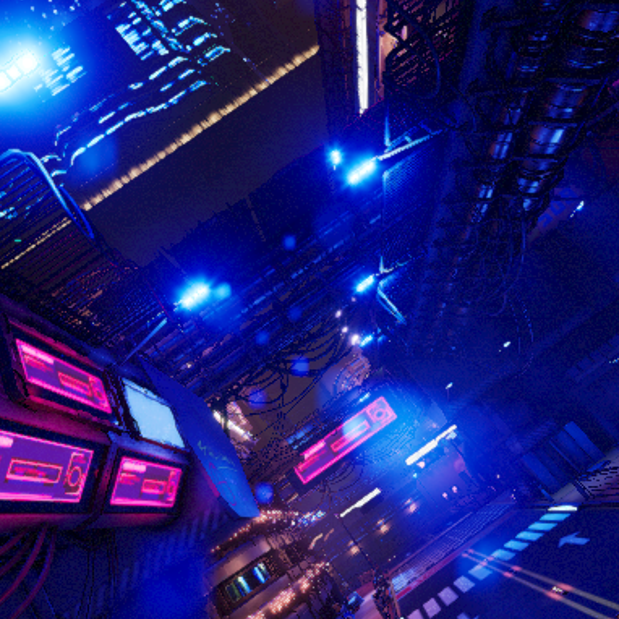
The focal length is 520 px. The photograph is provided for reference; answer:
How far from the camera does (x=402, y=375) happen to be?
36007 millimetres

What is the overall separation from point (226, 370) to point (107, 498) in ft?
48.7

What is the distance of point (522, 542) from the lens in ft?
87.8

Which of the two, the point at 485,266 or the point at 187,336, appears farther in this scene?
the point at 187,336

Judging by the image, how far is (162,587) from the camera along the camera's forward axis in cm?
1467

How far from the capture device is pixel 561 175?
720 inches

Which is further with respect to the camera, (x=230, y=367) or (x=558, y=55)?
(x=230, y=367)

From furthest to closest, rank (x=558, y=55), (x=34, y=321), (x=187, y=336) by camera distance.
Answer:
(x=187, y=336) → (x=558, y=55) → (x=34, y=321)

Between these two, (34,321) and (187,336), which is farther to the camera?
(187,336)

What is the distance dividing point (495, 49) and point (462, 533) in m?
39.3

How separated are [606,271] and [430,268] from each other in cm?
2009

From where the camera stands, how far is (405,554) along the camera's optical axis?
5502 cm

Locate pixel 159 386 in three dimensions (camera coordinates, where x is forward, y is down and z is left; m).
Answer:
(16.65, 2.58, 4.96)

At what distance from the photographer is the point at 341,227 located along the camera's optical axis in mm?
27482

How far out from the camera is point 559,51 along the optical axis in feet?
44.3

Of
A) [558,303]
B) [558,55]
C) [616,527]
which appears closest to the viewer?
[558,55]

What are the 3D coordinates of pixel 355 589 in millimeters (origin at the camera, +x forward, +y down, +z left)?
(53687, 30079, -4903)

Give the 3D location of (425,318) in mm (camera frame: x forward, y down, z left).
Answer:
(29478, 625, -6407)

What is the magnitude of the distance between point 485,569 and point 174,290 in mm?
21398

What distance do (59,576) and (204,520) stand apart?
15.0 feet

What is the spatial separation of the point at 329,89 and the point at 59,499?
206 feet

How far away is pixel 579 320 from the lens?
3748 centimetres

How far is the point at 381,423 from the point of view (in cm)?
5431
